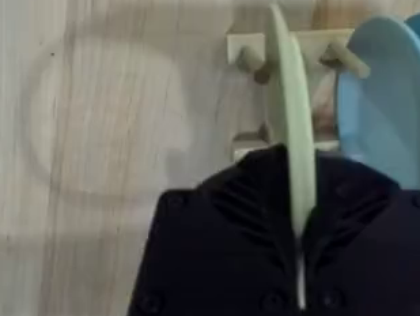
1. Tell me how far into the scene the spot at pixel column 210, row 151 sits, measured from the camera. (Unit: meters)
~0.320 meters
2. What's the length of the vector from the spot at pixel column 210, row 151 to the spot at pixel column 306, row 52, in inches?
~3.5 inches
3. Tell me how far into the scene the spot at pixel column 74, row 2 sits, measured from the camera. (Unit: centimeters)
~28.6 centimeters
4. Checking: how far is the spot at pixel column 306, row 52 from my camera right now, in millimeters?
~282 millimeters
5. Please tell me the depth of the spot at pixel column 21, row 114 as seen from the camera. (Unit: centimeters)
~31.0 centimeters
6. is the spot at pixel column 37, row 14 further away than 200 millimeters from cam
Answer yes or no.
yes
